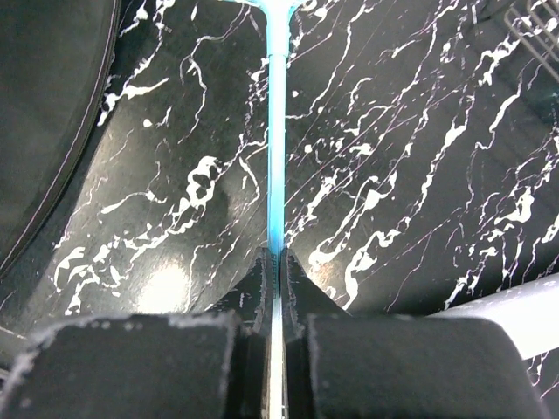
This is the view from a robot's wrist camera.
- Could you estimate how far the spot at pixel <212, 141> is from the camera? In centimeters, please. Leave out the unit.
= 28.6
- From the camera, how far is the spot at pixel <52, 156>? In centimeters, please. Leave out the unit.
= 25.8
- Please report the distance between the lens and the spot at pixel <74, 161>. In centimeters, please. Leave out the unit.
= 26.2
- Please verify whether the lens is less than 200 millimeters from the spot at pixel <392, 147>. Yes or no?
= no
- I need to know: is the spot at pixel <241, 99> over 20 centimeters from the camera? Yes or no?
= yes
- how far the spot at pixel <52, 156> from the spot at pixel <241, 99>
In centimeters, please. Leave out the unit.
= 15.3
